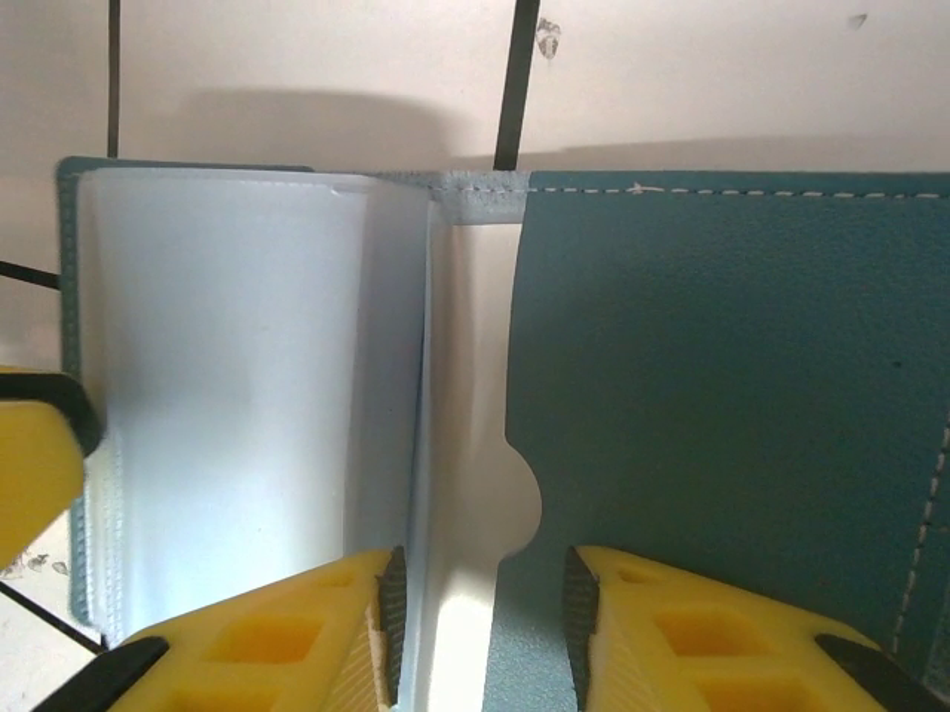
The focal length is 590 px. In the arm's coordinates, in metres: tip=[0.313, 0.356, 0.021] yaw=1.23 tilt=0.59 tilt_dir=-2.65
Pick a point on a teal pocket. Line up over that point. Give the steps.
Teal pocket: pixel (713, 430)
Going straight down, the gripper lands at: (507, 559)
Gap right in the picture: about 0.033 m
Gap up in the picture: about 0.024 m
Picture right, in the arm's axes = (cos(yaw), sin(yaw)) = (cos(1.23), sin(1.23)) = (0.334, 0.942)
Picture up, in the arm's axes = (-sin(yaw), cos(yaw)) = (-0.942, 0.334)
Move = gap right * picture right + gap up * picture up = 0.033 * (0.334, 0.942) + 0.024 * (-0.942, 0.334) = (-0.012, 0.039) m
New position = tip + move = (0.313, 0.356) + (-0.012, 0.039) = (0.301, 0.395) m
Distance to move = sqrt((-0.012)^2 + 0.039^2) = 0.041 m
Already lined up (within 0.02 m)? 0.041 >= 0.02, so no
